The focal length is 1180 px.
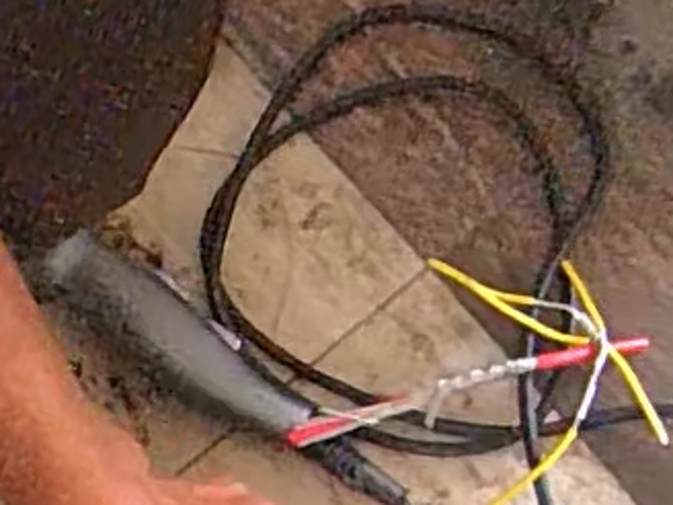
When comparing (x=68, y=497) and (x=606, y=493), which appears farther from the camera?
(x=606, y=493)

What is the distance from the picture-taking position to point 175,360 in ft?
1.710

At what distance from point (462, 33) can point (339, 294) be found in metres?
0.150

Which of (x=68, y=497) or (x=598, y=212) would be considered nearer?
(x=68, y=497)

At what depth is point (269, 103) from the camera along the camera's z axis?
59.1 centimetres

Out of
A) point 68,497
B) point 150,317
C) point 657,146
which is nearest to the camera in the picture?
point 68,497

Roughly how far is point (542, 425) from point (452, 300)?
0.235ft

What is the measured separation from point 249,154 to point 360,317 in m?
0.100

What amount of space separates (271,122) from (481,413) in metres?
0.177

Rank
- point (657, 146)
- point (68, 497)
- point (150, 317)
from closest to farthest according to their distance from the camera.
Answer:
point (68, 497), point (150, 317), point (657, 146)

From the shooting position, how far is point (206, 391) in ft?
1.711

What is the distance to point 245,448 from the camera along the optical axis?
53.0cm

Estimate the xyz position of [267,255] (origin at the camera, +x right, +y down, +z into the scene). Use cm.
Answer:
(-3.3, 0.2, 56.3)

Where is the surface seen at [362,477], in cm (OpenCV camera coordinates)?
(1.1, 10.0, 52.2)

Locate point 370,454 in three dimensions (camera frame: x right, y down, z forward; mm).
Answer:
(15, 90, 525)

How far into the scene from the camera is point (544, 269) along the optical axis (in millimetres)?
557

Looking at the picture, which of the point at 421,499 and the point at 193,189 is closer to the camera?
the point at 421,499

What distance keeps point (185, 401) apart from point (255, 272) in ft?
0.236

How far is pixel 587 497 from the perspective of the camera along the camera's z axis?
0.523 m

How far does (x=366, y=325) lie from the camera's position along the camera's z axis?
551 mm

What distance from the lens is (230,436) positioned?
53.0cm

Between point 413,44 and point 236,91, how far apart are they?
0.301 ft

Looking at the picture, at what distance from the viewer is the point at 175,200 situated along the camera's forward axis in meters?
0.580
